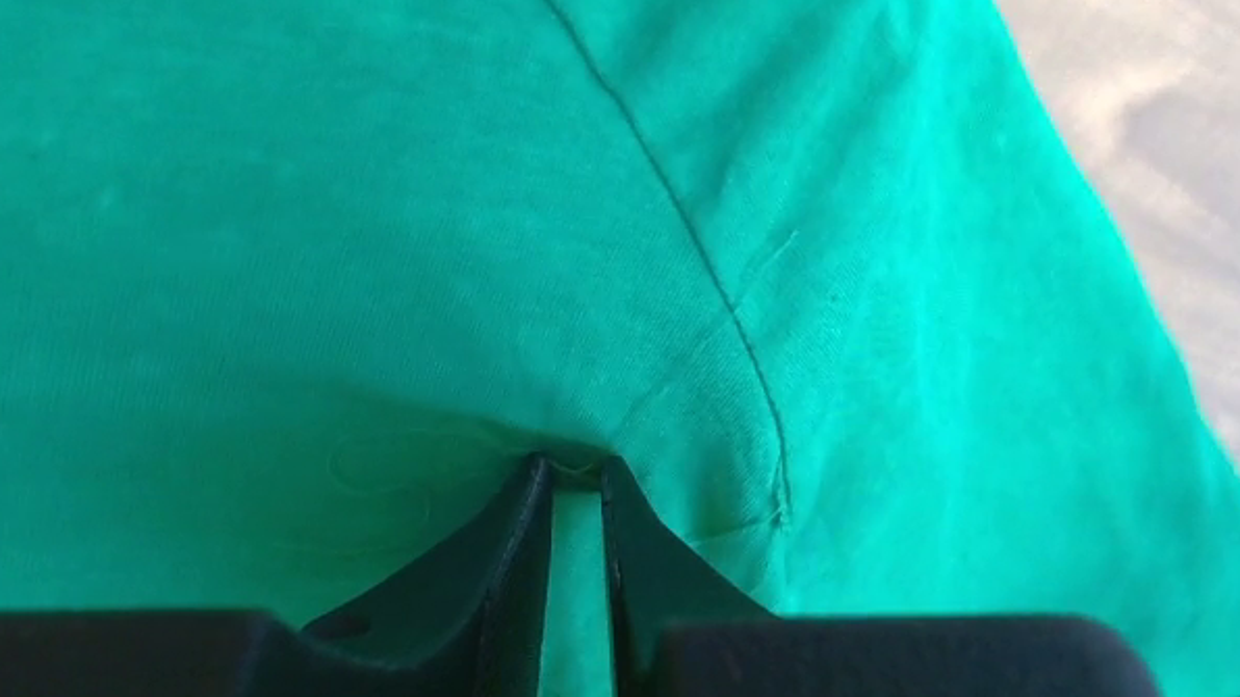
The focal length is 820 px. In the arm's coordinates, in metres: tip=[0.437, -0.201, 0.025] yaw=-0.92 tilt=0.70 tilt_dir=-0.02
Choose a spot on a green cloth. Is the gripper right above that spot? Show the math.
Green cloth: at (367, 184)
Spot straight below the gripper: (568, 471)
Offset right in the image ≈ -0.030 m
Offset up in the image ≈ 0.053 m
Image right, in the arm's axes = (cos(yaw), sin(yaw)) = (cos(-0.92), sin(-0.92)) = (0.606, -0.796)
Image up, in the arm's axes = (-sin(yaw), cos(yaw)) = (0.796, 0.606)
Move = offset right × image right + offset up × image up = -0.030 × (0.606, -0.796) + 0.053 × (0.796, 0.606) = (0.024, 0.056) m
Goal = tip + move = (0.437, -0.201) + (0.024, 0.056) = (0.461, -0.145) m
Length of the move = √(0.024² + 0.056²) = 0.061 m
Lined up (within 0.02 m)? 0.061 ≥ 0.02, so no
